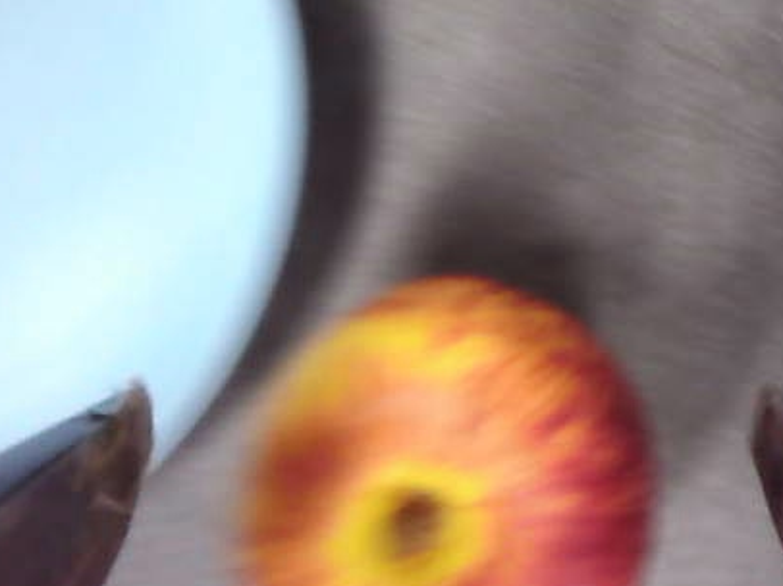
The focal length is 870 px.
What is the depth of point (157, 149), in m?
0.20
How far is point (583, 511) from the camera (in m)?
0.13
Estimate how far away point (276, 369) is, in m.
0.20
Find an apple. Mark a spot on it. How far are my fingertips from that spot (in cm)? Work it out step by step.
Where the fingertips would meet: at (456, 409), depth ≈ 13.4 cm
Apple: at (448, 490), depth ≈ 12.9 cm
Forward = object depth - fingertip depth = 12.9 - 13.4 = -0.5 cm
Right of the fingertips ≈ -0.1 cm
Down from the fingertips ≈ 1.1 cm
Total distance = √(forward² + right² + down²) = √((-0.5)² + (-0.1)² + 1.1²) = 1.2 cm
